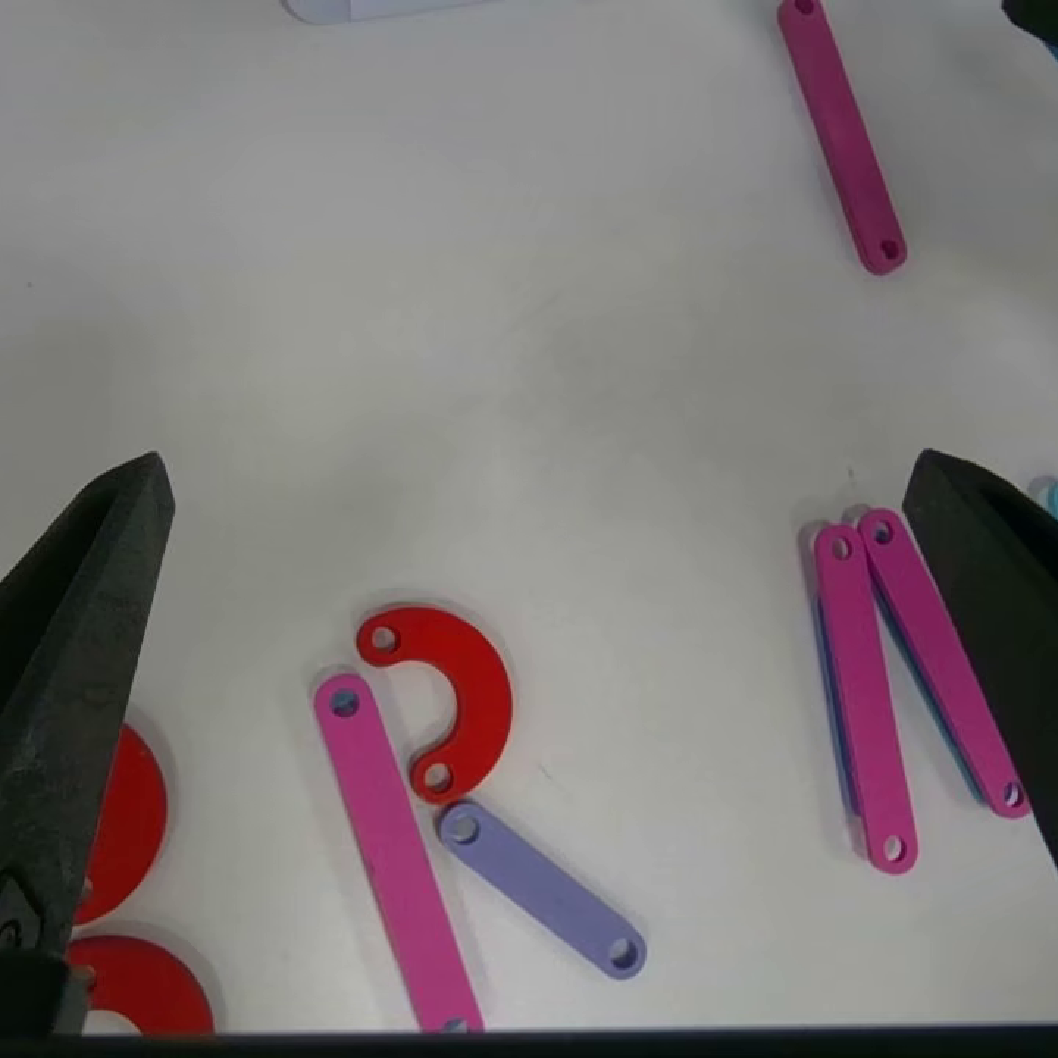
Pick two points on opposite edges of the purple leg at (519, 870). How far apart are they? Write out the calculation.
True size ≈ 8.9 cm
Endpoints: (443, 810), (641, 966)
Apparent size = √((641 − 443)² + (966 − 810)²) = 252 px
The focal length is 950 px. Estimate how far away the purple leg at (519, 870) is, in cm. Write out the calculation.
Depth = focal length × true size ÷ apparent size = 950 × 8.9 ÷ 252 = 33.6 cm
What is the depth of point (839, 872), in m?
0.352
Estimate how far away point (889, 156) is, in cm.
41.5
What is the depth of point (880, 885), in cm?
35.5
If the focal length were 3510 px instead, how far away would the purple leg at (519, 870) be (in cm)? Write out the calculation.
Depth = focal length × true size ÷ apparent size = 3510 × 8.9 ÷ 252 = 124.0 cm
